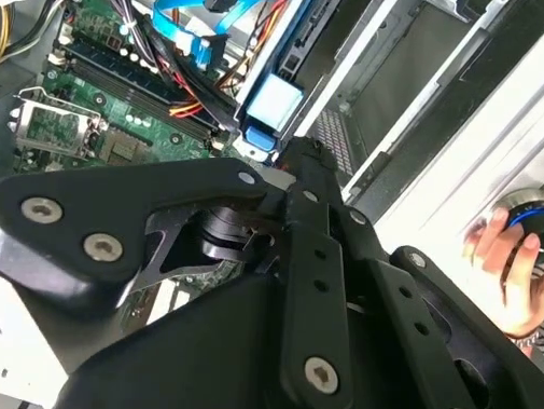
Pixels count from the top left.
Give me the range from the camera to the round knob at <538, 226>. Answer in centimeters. 40.5 centimeters.
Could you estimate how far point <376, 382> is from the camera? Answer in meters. 0.076 meters.
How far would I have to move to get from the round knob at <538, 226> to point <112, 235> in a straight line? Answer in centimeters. 43.6 centimeters.
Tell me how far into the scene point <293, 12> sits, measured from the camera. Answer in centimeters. 21.4 centimeters.
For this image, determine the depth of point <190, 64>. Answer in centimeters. 30.8 centimeters.
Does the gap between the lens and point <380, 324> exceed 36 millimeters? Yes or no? Yes.
